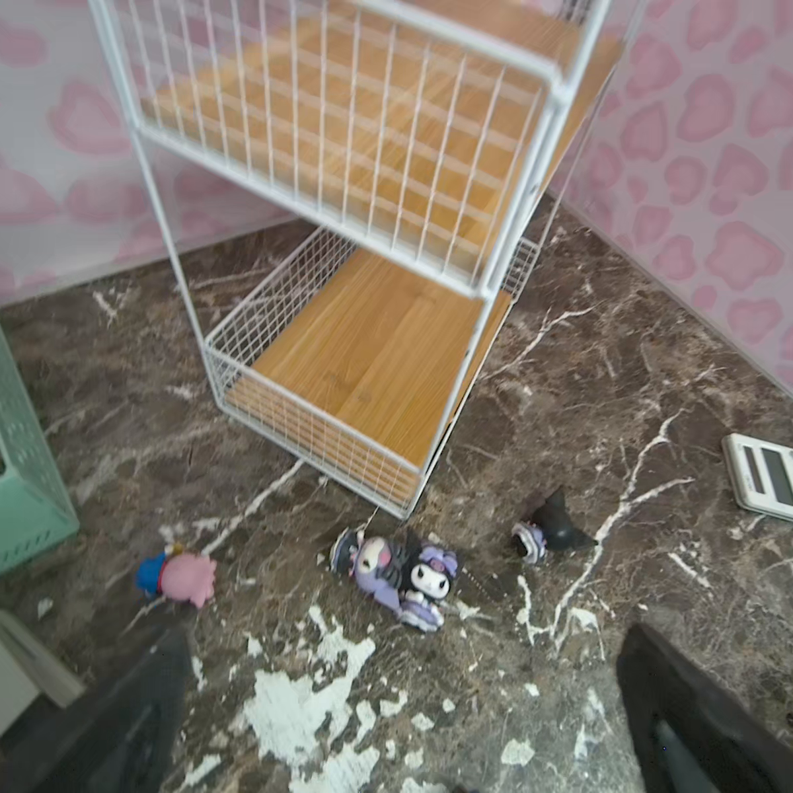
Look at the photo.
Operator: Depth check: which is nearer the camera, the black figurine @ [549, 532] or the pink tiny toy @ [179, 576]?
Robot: The pink tiny toy.
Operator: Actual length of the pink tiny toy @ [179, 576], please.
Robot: 51 mm.
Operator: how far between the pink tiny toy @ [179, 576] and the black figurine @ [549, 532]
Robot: 283 mm.
